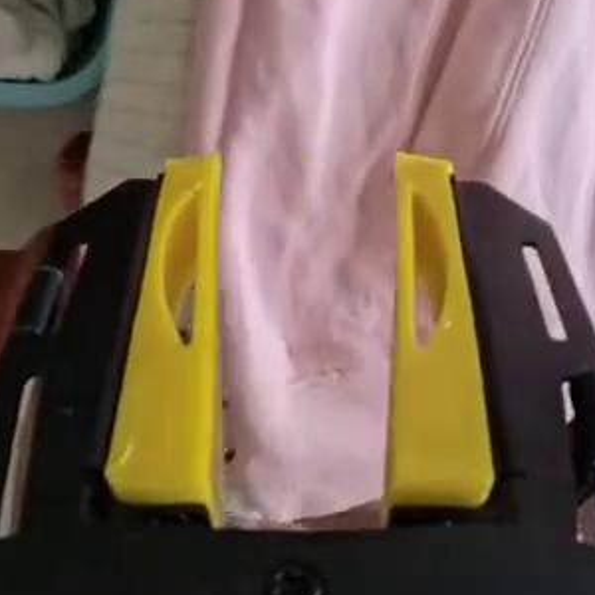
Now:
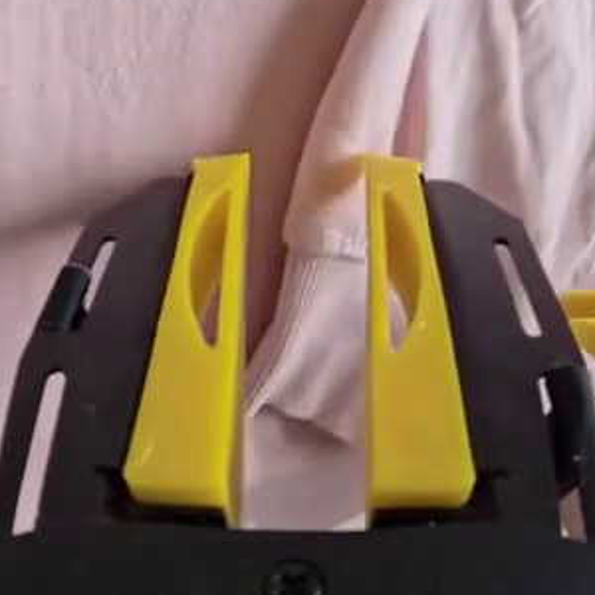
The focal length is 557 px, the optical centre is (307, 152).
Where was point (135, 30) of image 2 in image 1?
out of view
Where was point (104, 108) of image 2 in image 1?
out of view
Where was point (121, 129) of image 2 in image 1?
out of view
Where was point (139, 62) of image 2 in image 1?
out of view
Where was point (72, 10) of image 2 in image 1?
out of view
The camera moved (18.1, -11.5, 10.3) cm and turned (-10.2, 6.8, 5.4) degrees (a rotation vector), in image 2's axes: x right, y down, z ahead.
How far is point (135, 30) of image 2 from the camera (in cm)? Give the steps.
Match in image 1: out of view, so can't triangulate
Estimated depth ≈ 13.8 cm
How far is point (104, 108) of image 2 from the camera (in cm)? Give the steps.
Match in image 1: out of view, so can't triangulate
Estimated depth ≈ 13.9 cm
